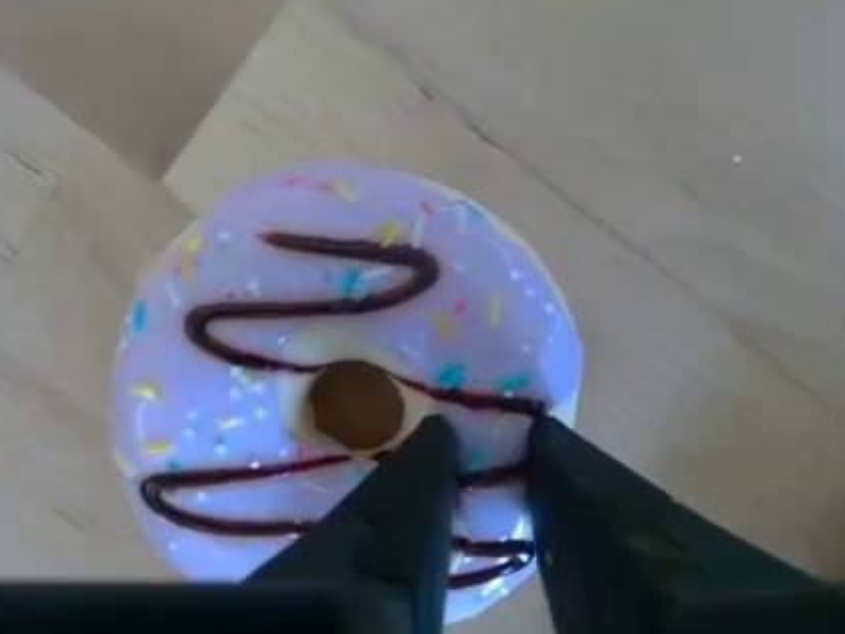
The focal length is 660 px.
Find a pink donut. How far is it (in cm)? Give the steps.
Location: (347, 261)
Edges: (122, 346), (572, 420)
Apparent size = √((572 - 122)² + (420 - 346)²) = 456 px
Real size ≈ 7.0 cm
Depth = focal length · real size / apparent size = 660 · 7.0 / 456 = 10.1 cm
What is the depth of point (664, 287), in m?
0.128
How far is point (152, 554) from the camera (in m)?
0.136
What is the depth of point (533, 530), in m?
0.102
